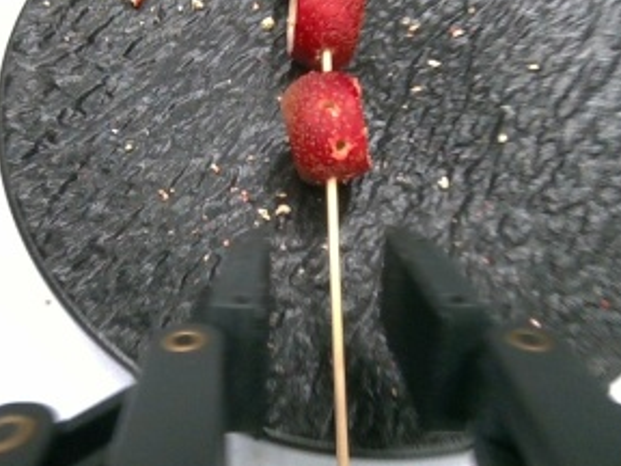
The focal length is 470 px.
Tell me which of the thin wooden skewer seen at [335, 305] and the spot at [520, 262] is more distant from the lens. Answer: the spot at [520, 262]
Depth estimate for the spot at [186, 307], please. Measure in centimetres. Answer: 11.5 centimetres
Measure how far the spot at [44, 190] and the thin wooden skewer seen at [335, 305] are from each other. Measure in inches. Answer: 3.2 inches
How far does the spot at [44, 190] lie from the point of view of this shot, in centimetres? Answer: 11.7 centimetres
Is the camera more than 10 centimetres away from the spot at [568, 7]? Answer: yes
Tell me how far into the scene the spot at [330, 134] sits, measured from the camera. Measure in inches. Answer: 3.9 inches
